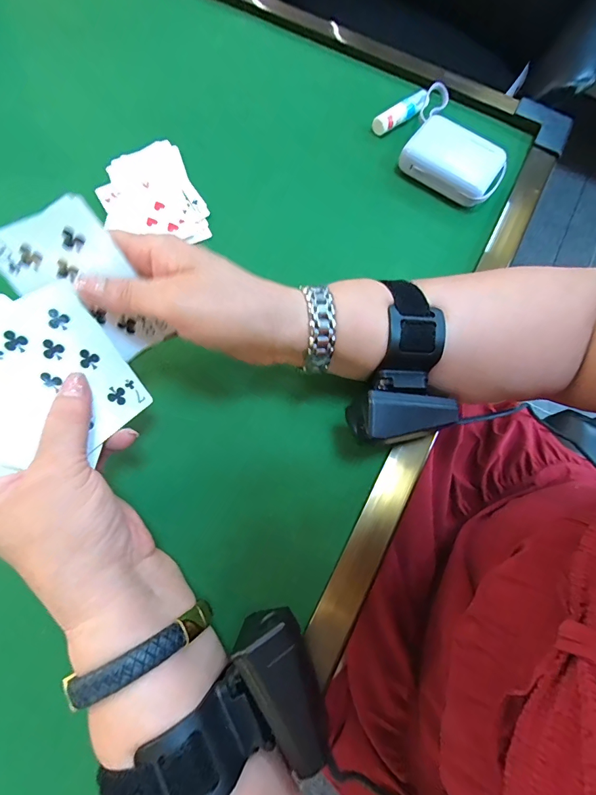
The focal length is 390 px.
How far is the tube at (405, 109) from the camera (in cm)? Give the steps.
Opposite edges: (373, 133), (448, 90)
Real span ≈ 8.5 cm
Apparent span = √((448 - 373)² + (133 - 90)²) = 86 px
Distance from the camera = focal length × real span / apparent span = 390 × 8.5 / 86 = 38.5 cm
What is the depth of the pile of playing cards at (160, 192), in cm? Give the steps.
Opposite edges: (95, 194), (200, 195)
Real span ≈ 9.3 cm
Apparent span = √((200 - 95)² + (195 - 194)²) = 105 px
Distance from the camera = focal length × real span / apparent span = 390 × 9.3 / 105 = 34.5 cm
